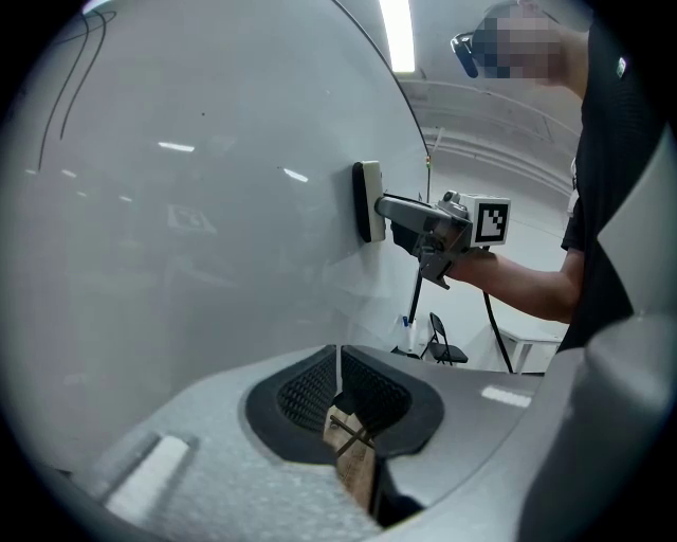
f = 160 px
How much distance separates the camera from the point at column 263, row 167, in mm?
about 140 millimeters
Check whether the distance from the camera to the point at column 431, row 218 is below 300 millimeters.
yes
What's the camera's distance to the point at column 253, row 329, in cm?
about 15.4 centimeters
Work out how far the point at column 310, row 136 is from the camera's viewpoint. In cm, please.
about 17.0 centimeters
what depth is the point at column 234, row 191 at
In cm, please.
about 12.4 centimeters
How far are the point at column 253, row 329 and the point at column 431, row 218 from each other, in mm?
about 258 millimeters
